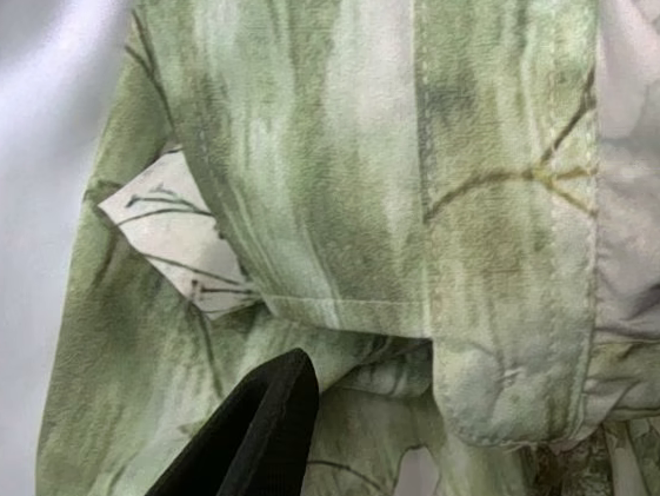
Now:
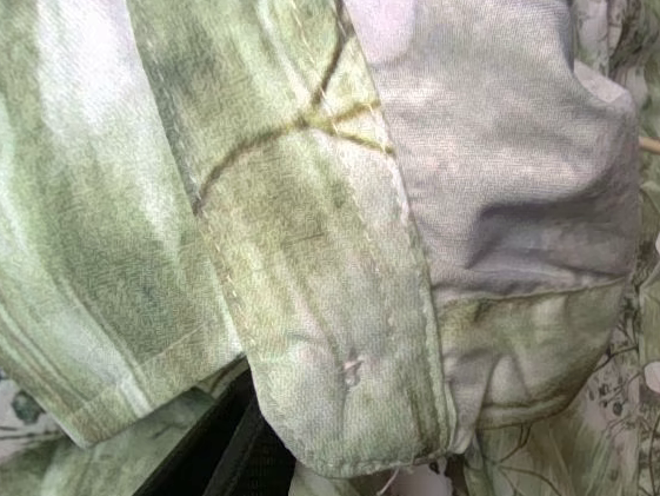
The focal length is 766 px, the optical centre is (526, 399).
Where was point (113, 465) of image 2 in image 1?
[310, 334]
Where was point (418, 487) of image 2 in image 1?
hidden
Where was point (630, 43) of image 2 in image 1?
out of view
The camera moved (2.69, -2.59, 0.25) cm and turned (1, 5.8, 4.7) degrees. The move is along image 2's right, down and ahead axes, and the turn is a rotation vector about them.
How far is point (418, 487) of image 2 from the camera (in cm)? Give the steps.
In image 1: hidden, so can't triangulate
Depth ≈ 31.9 cm
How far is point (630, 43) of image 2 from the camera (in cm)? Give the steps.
In image 1: out of view, so can't triangulate
Depth ≈ 42.6 cm
